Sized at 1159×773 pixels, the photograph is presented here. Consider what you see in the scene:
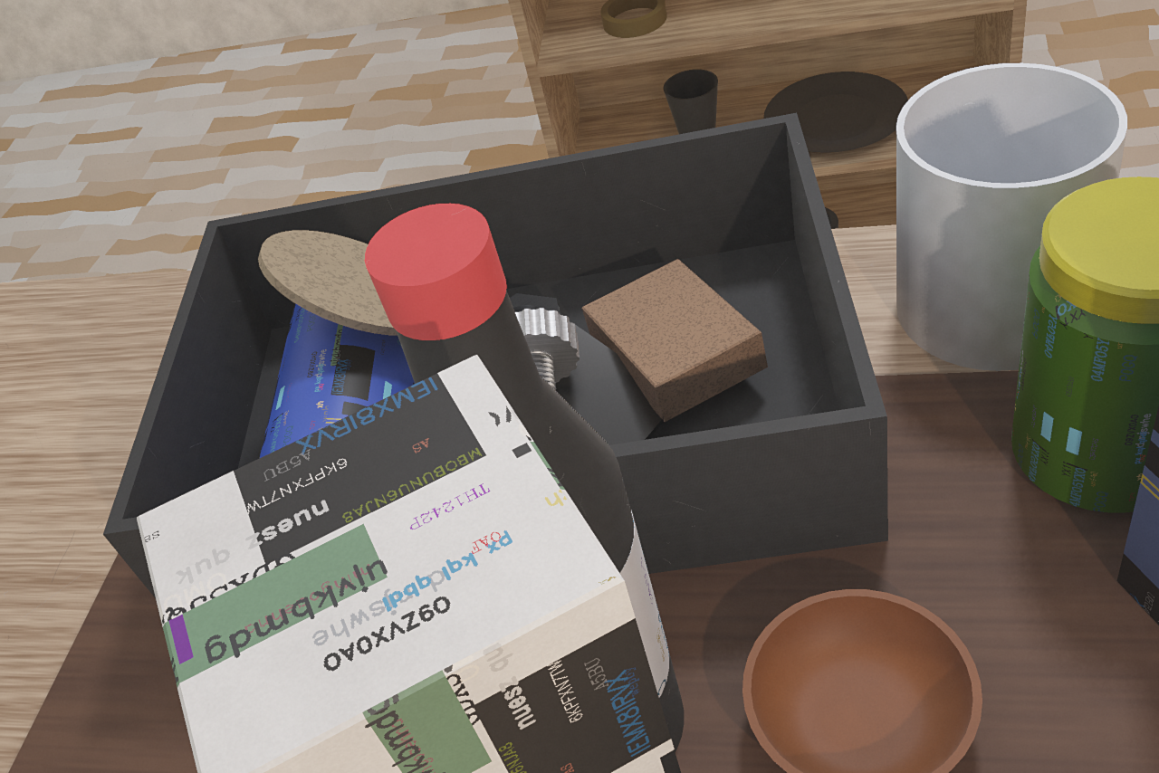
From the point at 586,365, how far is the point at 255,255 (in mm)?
194

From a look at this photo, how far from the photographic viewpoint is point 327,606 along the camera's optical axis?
196 millimetres

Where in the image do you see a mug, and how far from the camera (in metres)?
[986,224], 0.455 metres

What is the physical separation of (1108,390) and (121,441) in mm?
469

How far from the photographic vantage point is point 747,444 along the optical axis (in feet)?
1.355

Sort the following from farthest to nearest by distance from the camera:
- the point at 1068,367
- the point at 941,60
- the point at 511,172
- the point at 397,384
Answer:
the point at 941,60 → the point at 511,172 → the point at 397,384 → the point at 1068,367

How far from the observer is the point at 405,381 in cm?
50.9

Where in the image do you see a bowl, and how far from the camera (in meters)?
[861, 687], 0.411 meters

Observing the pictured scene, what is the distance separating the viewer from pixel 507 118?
2530 mm

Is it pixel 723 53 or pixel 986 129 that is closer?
pixel 986 129

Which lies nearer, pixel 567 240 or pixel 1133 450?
pixel 1133 450

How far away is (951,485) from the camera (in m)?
0.469

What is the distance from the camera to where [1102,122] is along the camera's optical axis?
0.477 m

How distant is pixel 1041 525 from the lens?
1.469 ft

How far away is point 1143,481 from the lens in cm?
38.1

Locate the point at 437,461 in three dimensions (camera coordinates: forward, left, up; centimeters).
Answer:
(21.5, 2.7, -1.4)

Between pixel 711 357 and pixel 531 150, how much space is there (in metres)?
1.994

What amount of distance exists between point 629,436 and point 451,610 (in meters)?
0.317

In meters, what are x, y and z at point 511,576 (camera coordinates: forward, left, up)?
(0.193, 0.012, -0.032)
